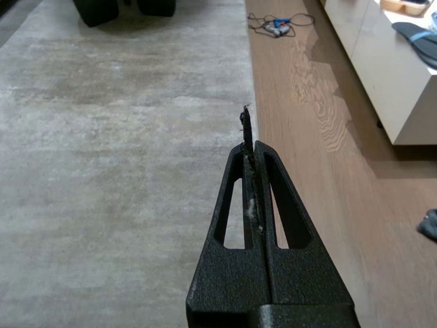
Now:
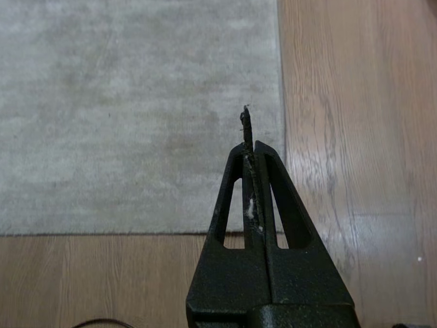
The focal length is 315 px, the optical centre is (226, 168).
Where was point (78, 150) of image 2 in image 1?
[111, 263]
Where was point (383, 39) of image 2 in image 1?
[338, 184]
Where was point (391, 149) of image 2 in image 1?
[351, 263]
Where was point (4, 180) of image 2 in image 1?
[49, 286]
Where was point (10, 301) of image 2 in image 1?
out of view
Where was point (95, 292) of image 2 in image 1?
out of view
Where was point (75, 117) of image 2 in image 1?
[111, 237]
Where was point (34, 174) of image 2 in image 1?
[74, 281]
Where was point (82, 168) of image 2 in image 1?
[113, 277]
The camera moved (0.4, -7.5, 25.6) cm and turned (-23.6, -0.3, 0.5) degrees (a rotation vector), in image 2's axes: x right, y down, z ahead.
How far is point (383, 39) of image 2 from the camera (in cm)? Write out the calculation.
In image 1: (338, 184)
Lens distortion: small
Without the rotation = (338, 184) rotated by (23.6, 0.3, -0.5) degrees = (347, 48)
Shift in x = 347 - 383 = -36 px
Pixels from centre = 347 - 226 = 121 px
Depth = (focal length * move right - pixels from centre * move ahead) / shift = (315 * 0.4 - 121 * 25.6) / (-36) = (126 - 3097.6) / (-36) = -2971.6 / (-36) = 82.5 cm
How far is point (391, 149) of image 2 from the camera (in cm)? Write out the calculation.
In image 1: (351, 263)
Lens distortion: small
Without the rotation = (351, 263) rotated by (23.6, 0.3, -0.5) degrees = (349, 129)
Shift in x = 349 - 391 = -42 px
Pixels from centre = 349 - 226 = 123 px
Depth = (focal length * move right - pixels from centre * move ahead) / shift = (315 * 0.4 - 123 * 25.6) / (-42) = (126 - 3148.8) / (-42) = -3022.8 / (-42) = 72.0 cm
